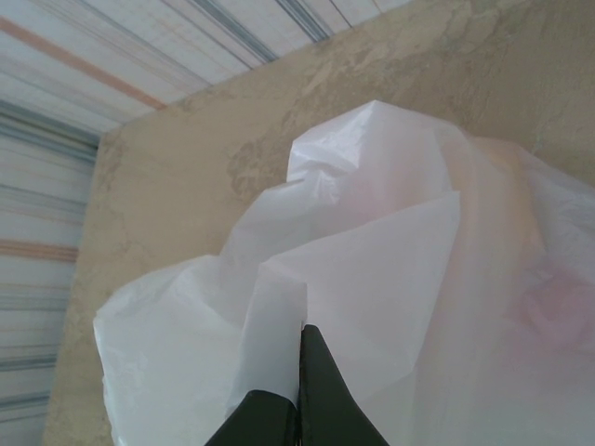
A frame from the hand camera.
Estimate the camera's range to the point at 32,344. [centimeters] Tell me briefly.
The depth is 74.0 cm.

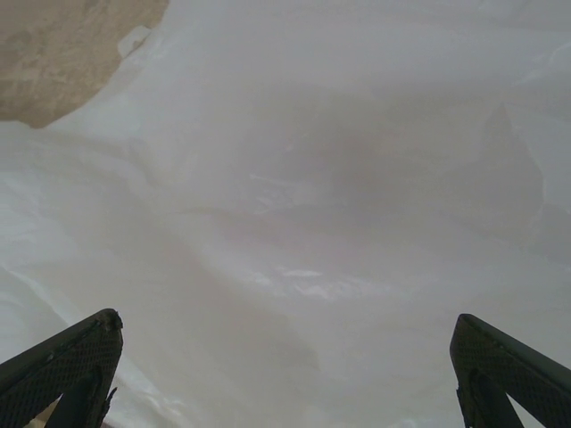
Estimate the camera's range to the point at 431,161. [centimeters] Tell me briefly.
The depth is 21.4 cm.

